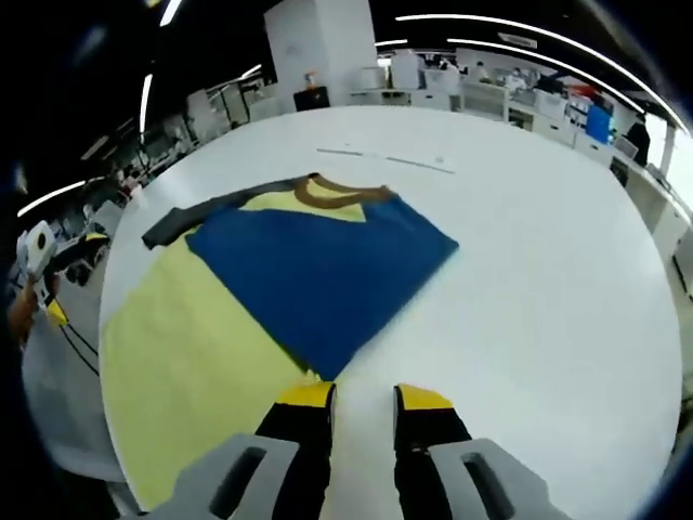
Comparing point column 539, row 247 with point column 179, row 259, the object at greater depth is point column 179, row 259.
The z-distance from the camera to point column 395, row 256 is 186mm.
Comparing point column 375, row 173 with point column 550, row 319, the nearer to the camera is point column 550, row 319.
